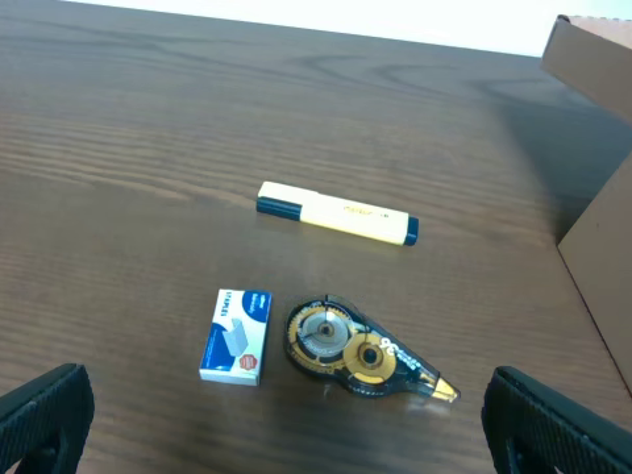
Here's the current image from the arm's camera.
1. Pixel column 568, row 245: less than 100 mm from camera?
no
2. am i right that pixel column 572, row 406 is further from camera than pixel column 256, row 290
no
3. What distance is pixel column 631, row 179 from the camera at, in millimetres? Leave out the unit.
258
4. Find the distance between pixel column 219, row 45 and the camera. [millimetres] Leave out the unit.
499
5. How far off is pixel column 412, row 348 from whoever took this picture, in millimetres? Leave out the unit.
254
